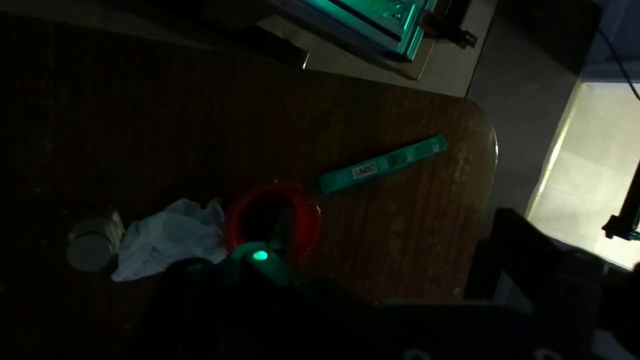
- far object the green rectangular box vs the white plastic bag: The green rectangular box
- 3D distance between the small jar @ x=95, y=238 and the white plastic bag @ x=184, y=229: 12.9 centimetres
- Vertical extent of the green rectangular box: 1.6 centimetres
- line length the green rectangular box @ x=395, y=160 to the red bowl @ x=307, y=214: 18.6 centimetres
